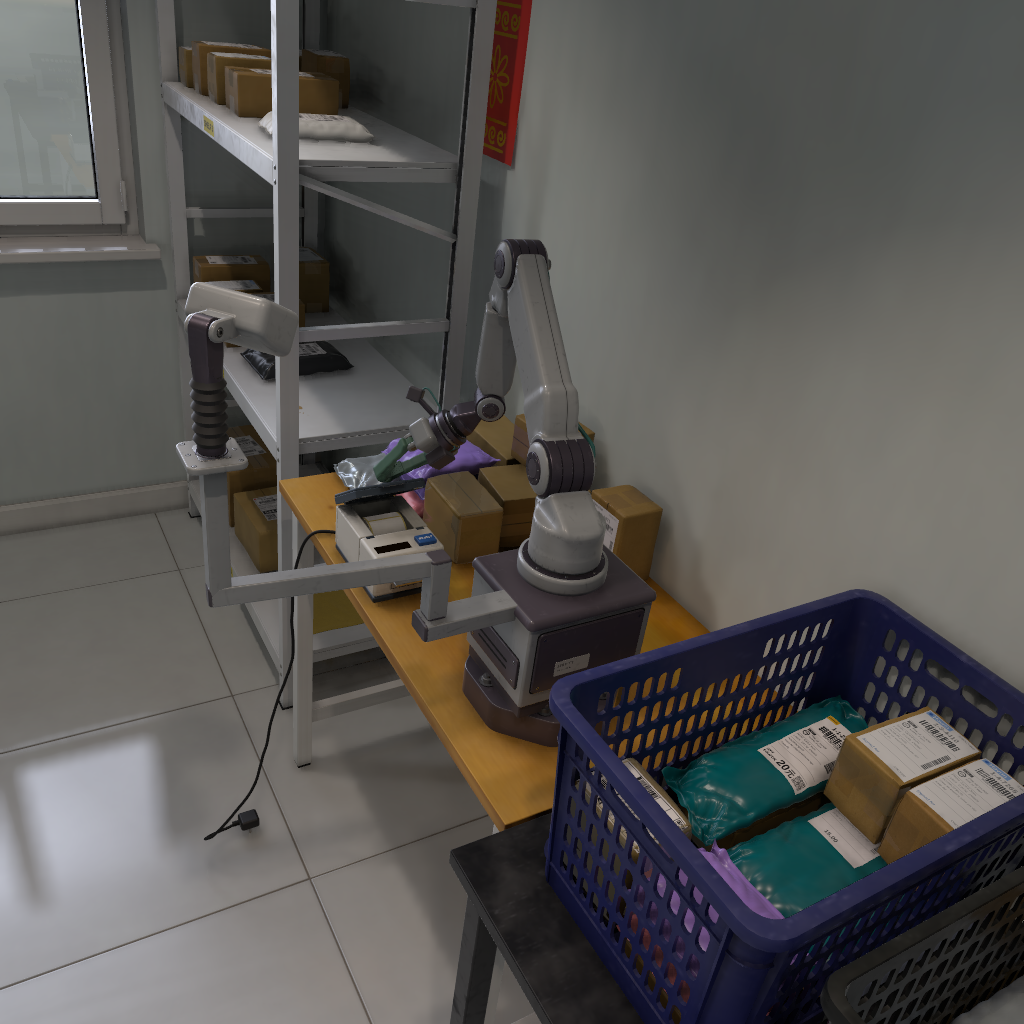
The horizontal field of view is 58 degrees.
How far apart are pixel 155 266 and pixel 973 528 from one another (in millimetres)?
2358

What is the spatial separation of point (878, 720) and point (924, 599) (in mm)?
175

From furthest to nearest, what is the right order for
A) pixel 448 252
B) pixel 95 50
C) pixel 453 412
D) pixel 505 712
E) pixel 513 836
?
pixel 95 50 → pixel 448 252 → pixel 453 412 → pixel 505 712 → pixel 513 836

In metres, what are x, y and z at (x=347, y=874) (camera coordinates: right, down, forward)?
(-0.345, 0.761, 1.945)

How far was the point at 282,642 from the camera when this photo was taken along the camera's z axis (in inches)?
88.07

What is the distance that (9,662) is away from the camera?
2374mm

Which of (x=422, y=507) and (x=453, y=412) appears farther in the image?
(x=422, y=507)

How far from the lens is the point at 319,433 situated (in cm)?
205.2

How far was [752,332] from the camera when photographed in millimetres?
1371

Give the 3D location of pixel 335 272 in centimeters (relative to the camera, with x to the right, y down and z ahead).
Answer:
(-54.4, -73.8, 285.9)

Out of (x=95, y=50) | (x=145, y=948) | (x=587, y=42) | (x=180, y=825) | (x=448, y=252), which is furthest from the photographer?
(x=95, y=50)

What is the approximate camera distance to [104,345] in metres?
2.730

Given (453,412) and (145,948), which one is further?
(145,948)

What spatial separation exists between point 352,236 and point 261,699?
1330 millimetres

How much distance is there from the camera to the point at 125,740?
86.33 inches

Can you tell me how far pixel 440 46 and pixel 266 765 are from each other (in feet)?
5.525

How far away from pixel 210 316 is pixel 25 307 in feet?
6.752

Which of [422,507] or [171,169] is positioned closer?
[422,507]

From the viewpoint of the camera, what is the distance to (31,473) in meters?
2.809

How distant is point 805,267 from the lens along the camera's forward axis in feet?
4.153

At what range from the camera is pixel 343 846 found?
2005 mm

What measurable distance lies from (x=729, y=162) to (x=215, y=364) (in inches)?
33.53

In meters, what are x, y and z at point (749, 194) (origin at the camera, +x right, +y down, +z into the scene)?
(0.341, -0.456, 1.333)
